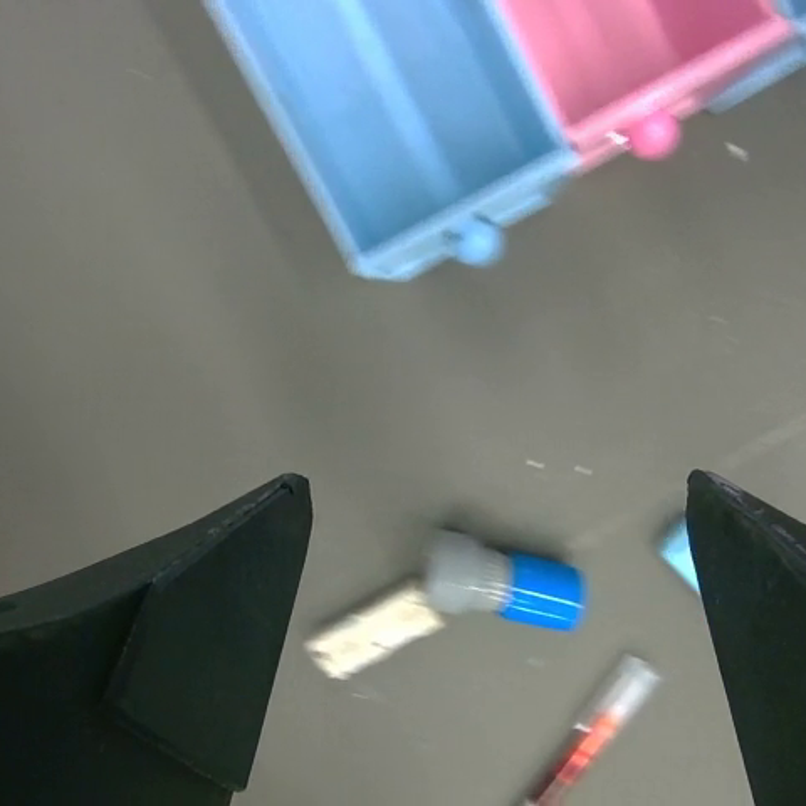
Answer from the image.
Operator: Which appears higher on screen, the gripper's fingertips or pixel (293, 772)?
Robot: the gripper's fingertips
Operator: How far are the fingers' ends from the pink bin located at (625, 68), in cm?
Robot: 19.7
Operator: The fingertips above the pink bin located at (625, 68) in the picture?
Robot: no
